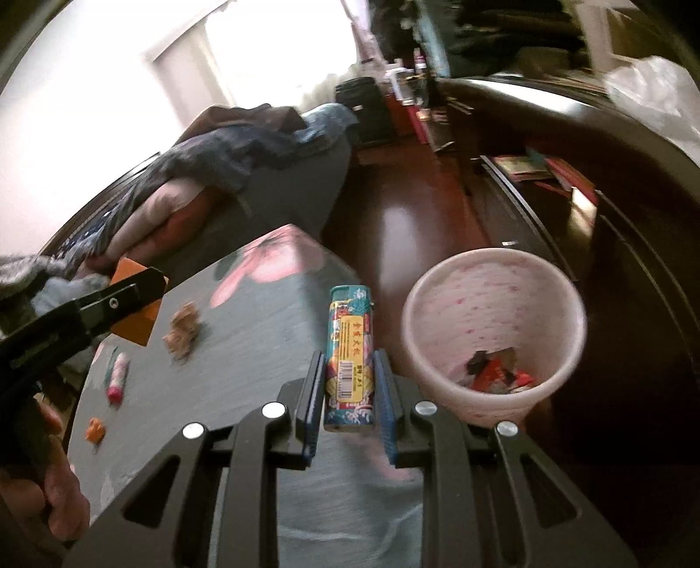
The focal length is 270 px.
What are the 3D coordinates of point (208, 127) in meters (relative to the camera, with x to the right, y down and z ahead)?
(-0.388, -0.442, 0.557)

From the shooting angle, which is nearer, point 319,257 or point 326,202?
point 319,257

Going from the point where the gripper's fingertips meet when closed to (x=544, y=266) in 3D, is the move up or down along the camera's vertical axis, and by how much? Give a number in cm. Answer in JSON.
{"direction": "up", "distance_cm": 6.7}

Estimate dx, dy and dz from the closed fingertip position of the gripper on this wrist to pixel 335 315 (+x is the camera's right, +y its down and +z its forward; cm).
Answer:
(-0.9, -2.4, 0.6)

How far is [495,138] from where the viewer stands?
2.138 ft

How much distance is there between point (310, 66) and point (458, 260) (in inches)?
116.98

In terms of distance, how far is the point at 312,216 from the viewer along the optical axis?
3.426ft

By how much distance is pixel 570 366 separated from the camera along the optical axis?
0.187 m

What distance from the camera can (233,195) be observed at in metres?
0.578

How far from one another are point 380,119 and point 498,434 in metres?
2.759

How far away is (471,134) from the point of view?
734 mm

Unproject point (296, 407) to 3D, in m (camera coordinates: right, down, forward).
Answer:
(-0.018, 0.038, 0.081)

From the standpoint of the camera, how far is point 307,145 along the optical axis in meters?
0.988

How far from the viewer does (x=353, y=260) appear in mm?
1231

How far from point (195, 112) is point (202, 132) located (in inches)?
118.32

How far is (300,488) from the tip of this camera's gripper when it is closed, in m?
0.094

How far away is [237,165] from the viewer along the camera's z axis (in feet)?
1.854

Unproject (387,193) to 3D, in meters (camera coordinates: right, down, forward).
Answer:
(0.226, -0.600, 1.586)

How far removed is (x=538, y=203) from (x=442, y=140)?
5.033ft

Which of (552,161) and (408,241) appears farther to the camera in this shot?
(408,241)

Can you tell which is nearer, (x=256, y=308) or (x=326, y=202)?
(x=256, y=308)

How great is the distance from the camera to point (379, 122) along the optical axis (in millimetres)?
2244

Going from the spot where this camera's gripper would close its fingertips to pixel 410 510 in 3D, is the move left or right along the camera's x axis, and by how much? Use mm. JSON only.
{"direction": "right", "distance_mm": 33}

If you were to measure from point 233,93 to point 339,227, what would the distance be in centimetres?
247.0

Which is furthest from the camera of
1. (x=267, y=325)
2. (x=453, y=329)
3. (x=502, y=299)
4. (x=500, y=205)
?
(x=500, y=205)

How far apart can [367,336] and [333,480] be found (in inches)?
3.75

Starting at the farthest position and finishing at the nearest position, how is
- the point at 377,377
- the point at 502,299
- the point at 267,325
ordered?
the point at 502,299
the point at 267,325
the point at 377,377
